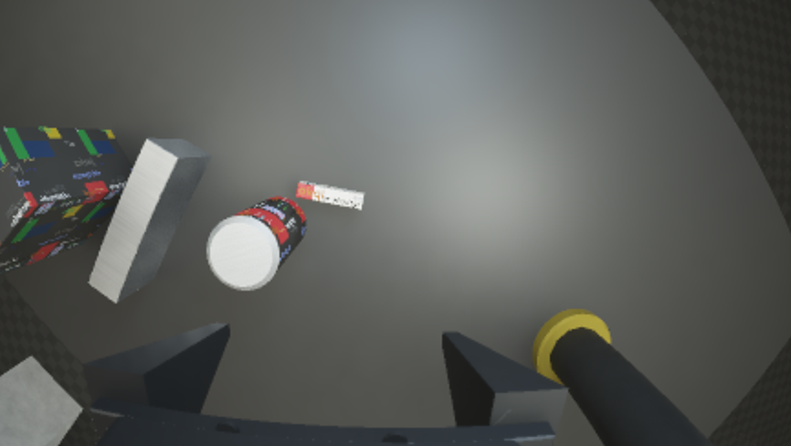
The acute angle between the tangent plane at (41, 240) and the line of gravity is 0°.
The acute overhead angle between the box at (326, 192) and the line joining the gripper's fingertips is 9°.
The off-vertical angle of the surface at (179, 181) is 0°.
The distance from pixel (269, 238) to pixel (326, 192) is 4 inches.
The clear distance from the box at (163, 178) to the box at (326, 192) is 4 inches.
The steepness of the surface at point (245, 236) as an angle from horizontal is 0°.
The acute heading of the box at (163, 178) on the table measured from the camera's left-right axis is 59°.
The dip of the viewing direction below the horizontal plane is 80°.
